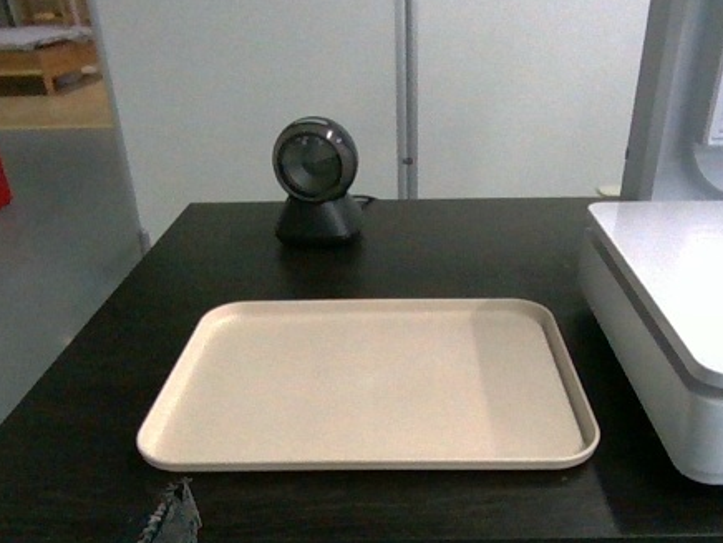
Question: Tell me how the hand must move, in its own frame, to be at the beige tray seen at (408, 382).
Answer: 0.2 centimetres left, then 20.9 centimetres down, then 34.9 centimetres forward

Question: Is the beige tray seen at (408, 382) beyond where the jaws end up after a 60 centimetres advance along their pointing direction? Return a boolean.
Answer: False

